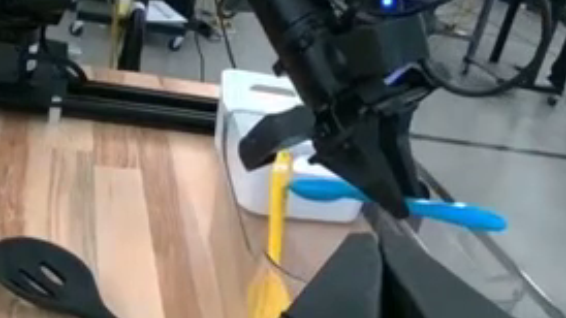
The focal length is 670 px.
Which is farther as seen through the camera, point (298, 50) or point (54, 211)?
point (54, 211)

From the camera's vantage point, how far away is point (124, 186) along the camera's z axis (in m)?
0.63

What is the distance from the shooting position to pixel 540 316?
7.426 feet

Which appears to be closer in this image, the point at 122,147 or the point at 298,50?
the point at 298,50

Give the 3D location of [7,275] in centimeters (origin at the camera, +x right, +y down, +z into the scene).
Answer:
(-18.2, 7.7, 45.4)

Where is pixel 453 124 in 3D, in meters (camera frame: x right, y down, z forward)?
(1.026, -0.206, 3.990)

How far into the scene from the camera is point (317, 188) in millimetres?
547

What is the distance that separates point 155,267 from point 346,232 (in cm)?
19.8

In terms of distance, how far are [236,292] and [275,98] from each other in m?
0.28

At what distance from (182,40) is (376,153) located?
3614 mm

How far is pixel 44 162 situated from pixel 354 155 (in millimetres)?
315

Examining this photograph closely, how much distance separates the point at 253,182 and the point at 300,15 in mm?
187

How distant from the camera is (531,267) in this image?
103.63 inches

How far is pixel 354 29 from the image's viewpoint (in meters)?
0.46

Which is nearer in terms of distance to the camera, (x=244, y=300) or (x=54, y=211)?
(x=244, y=300)

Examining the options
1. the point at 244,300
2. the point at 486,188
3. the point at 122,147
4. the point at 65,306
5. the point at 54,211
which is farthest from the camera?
the point at 486,188

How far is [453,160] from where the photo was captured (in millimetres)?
3498

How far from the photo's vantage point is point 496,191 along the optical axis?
3.28 m

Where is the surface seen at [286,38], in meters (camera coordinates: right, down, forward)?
(0.003, -0.087, 0.481)

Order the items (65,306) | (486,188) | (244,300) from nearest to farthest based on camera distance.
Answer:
1. (65,306)
2. (244,300)
3. (486,188)

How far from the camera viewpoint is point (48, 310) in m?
0.45

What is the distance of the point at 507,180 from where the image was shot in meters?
3.42

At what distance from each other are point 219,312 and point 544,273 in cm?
239.2
